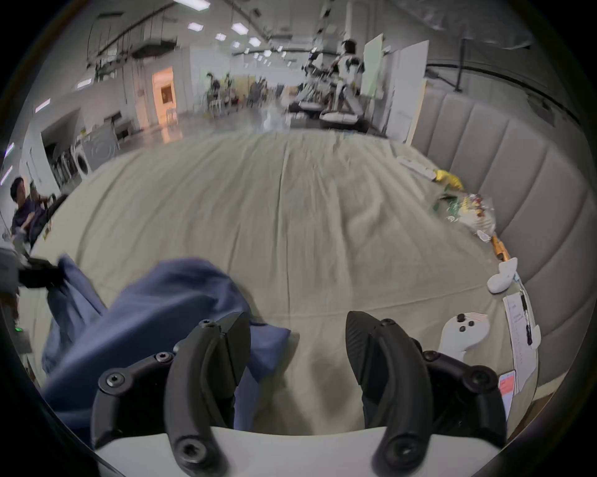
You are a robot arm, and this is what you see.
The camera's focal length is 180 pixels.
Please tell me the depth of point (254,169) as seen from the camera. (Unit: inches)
around 14.4 in
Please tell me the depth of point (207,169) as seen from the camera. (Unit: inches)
around 14.4 in
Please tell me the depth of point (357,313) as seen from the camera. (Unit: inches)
around 4.0 in
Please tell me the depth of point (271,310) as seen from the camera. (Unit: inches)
around 6.9 in
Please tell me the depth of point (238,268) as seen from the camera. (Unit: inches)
around 8.1 in
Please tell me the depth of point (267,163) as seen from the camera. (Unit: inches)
around 15.2 in
